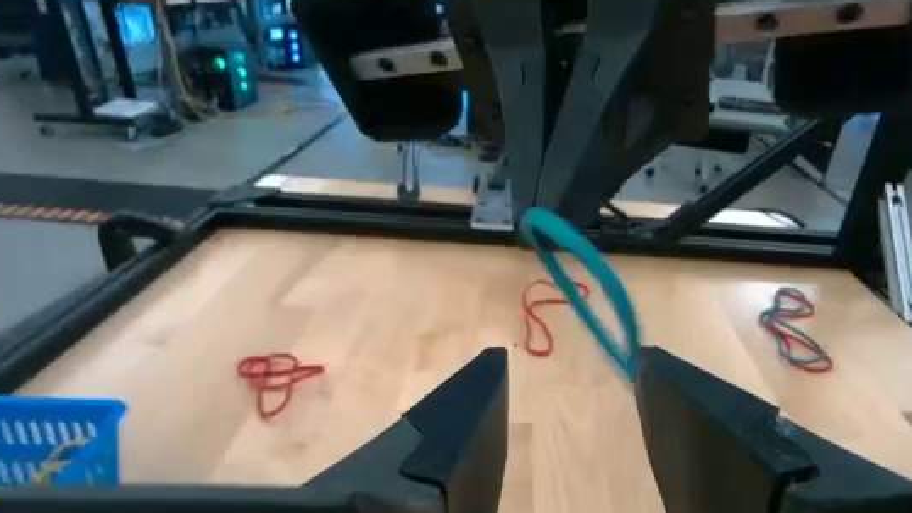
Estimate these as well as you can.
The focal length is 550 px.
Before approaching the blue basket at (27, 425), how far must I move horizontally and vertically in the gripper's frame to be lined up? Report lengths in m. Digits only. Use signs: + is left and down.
0.265, 0.107
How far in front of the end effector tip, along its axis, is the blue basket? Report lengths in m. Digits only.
0.140
